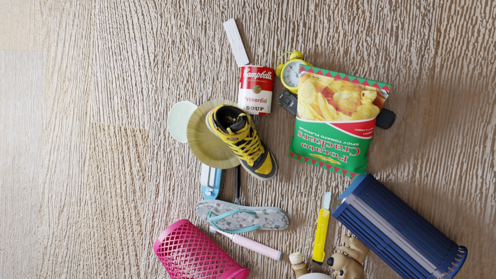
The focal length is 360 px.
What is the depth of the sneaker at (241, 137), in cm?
87.3
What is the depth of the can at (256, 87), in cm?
90.0
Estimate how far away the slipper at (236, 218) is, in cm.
94.8
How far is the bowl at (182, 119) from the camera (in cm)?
100.1
